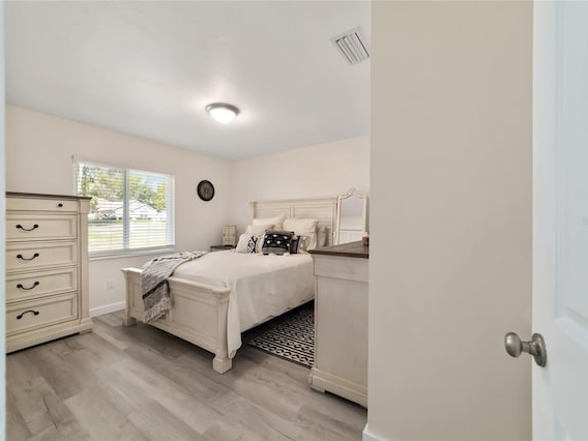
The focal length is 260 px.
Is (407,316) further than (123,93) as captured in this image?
No

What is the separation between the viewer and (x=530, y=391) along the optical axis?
38.4 inches

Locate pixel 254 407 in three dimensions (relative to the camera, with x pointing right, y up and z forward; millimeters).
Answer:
(-254, -1177, 1620)

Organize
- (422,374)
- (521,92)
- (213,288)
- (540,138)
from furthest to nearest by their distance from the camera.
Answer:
(213,288)
(422,374)
(521,92)
(540,138)

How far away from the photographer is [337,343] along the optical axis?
1.70 m

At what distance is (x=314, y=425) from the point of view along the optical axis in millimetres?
1480

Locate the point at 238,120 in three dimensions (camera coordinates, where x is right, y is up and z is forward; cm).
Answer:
(-67, 119, 306)

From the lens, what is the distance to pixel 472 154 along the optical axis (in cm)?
105

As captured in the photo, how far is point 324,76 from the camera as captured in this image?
7.06 feet

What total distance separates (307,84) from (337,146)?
1658 millimetres

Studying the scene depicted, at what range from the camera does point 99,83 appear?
86.0 inches

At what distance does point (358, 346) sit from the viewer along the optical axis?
1.62 m

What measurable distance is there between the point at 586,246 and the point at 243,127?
11.0 feet

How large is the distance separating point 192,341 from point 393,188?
2.04m

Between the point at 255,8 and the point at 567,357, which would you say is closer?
the point at 567,357

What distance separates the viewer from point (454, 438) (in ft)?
3.65

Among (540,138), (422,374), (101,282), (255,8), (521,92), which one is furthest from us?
(101,282)

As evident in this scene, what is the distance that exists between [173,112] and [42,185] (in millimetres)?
1619

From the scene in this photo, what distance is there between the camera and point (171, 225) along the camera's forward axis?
13.1ft

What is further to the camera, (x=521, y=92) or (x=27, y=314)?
(x=27, y=314)

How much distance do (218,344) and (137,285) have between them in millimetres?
1327

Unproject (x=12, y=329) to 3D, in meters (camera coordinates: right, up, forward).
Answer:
(-2.45, -0.95, 2.18)

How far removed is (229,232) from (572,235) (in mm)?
4600
